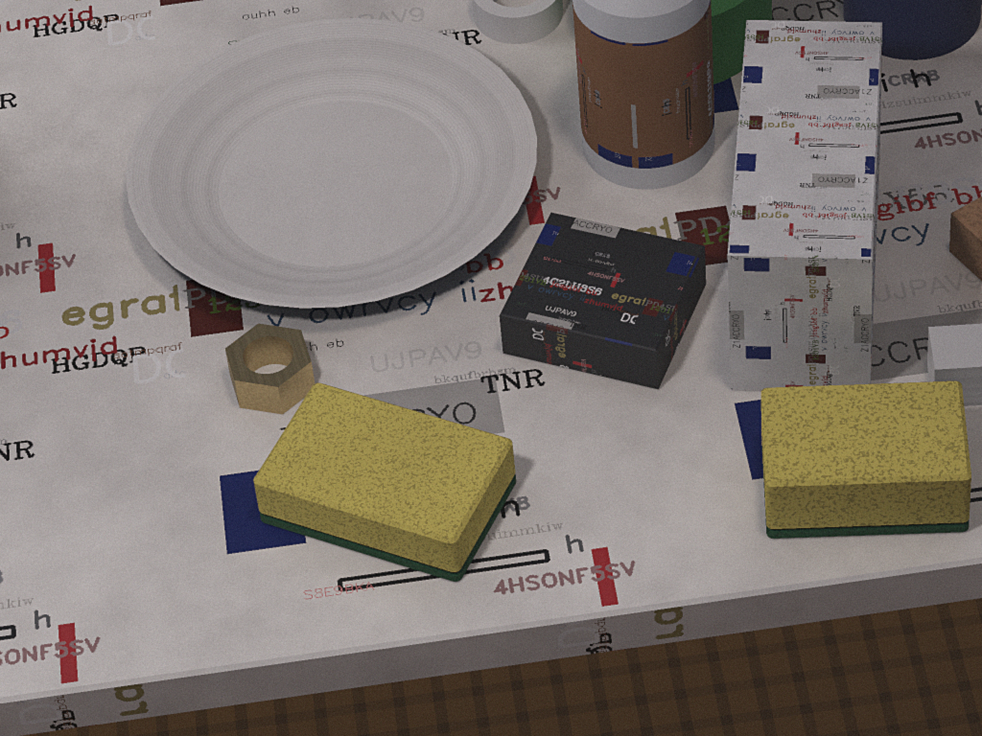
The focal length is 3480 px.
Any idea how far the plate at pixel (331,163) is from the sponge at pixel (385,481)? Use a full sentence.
The real-world distance between the plate at pixel (331,163) and the sponge at pixel (385,481) is approximately 0.25 metres.

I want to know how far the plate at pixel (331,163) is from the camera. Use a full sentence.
The photo places the plate at pixel (331,163) at a depth of 1.81 metres.

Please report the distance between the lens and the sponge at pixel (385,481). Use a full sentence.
The photo places the sponge at pixel (385,481) at a depth of 1.62 metres.

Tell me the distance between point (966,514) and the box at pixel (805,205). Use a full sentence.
The vector from point (966,514) to the box at pixel (805,205) has a length of 0.16 metres.

